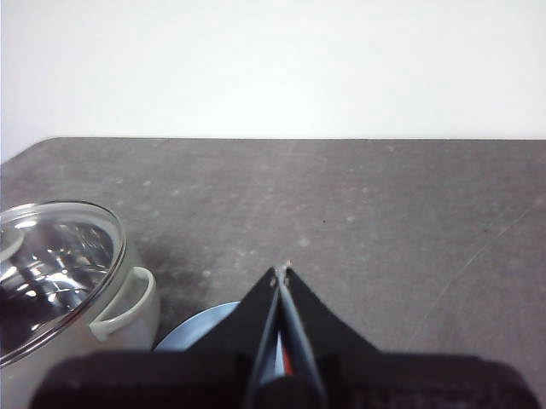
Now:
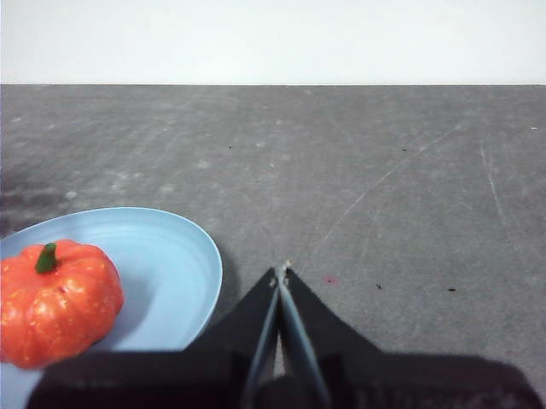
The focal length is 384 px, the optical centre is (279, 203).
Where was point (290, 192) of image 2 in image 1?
[381, 280]
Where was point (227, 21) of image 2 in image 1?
[316, 86]
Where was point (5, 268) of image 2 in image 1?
hidden
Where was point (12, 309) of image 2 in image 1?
out of view
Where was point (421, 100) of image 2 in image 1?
[503, 162]
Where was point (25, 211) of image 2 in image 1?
[176, 289]
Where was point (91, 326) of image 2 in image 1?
out of view
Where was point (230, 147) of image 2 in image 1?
[325, 222]
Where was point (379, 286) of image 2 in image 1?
hidden
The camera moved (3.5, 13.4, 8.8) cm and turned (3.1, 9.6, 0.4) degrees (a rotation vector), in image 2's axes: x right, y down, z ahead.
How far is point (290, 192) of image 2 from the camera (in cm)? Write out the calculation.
Match in image 1: (381, 280)
Lens distortion: small
Corrected for the turn = (381, 280) rotated by (-3.1, -9.6, -0.4) degrees = (316, 299)
Shift in y = 299 - 192 = 107 px
Pixels from centre = 299 - 203 = 96 px
Depth = (focal length · move down - pixels from centre · move ahead) / shift = (384 · 13.4 - 96 · 8.8) / 107 = (5145.6 - 844.8) / 107 = 4300.8 / 107 = 40.2 cm
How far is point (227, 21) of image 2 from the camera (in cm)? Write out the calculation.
Match in image 1: (316, 86)
Lens distortion: small
Corrected for the turn = (316, 86) rotated by (-3.1, -9.6, -0.4) degrees = (251, 109)
Shift in y = 109 - 21 = 88 px
Pixels from centre = 109 - 203 = -94 px
Depth = (focal length · move down - pixels from centre · move ahead) / shift = (384 · 13.4 - (-94) · 8.8) / 88 = (5145.6 - (-827.2)) / 88 = 5972.8 / 88 = 67.9 cm
